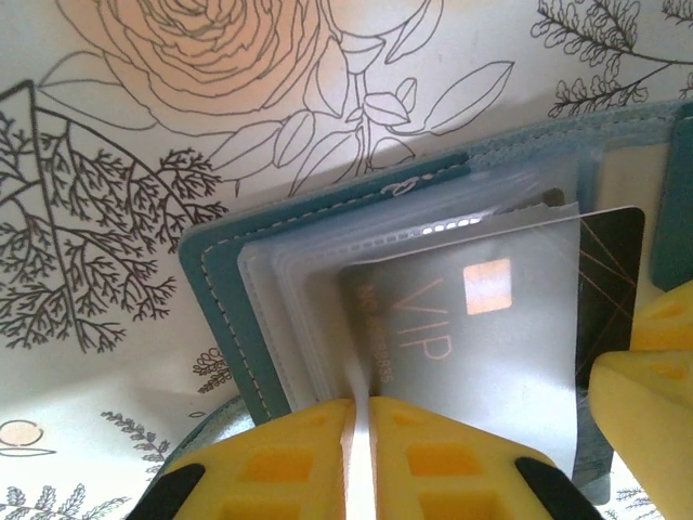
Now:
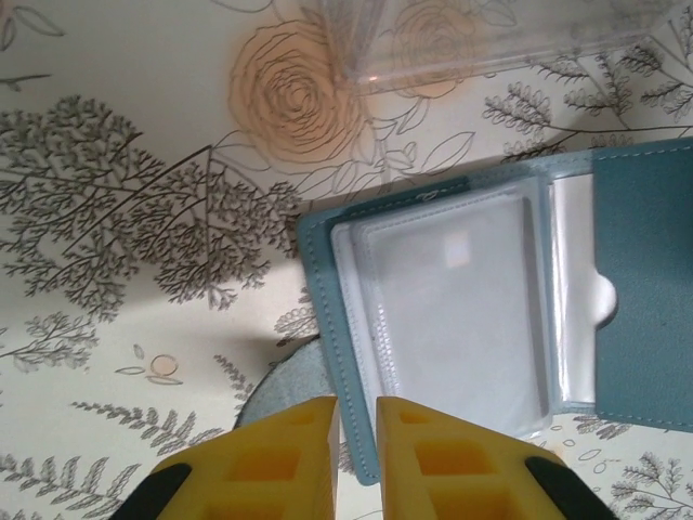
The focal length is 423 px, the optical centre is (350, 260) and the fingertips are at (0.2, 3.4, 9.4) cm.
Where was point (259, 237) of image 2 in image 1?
[151, 242]
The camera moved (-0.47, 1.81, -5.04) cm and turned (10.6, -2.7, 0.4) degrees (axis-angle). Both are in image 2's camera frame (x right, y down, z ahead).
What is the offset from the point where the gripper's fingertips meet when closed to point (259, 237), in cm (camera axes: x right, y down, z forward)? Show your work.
Same point in image 1: (151, 242)
Lens distortion: small
With the camera's turn undone = (151, 242) rotated by (-10.6, 2.7, -0.4) degrees = (173, 322)
Shift in x = 173 - 259 = -86 px
Pixels from centre = 173 - 350 = -177 px
Depth = (focal length × move right - pixels from centre × move ahead) / shift = (423 × (-0.47) - (-177) × (-5.04)) / (-86) = (-198.81 - 892.08) / (-86) = -1090.89 / (-86) = 12.7 cm
Right of the camera = (x - centre x) × depth / focal length = (259 - 350) × 12.7 / 423 = -2.7 cm
Down from the camera = (y - centre y) × depth / focal length = (237 - 260) × 12.7 / 423 = -0.7 cm
Offset = (right, down, depth) - fingertips = (-2.7, -0.7, 12.7) - (0.2, 3.4, 9.4) = (-2.9, -4.1, 3.3) cm
If I closed now, would that point be between the fingertips? no
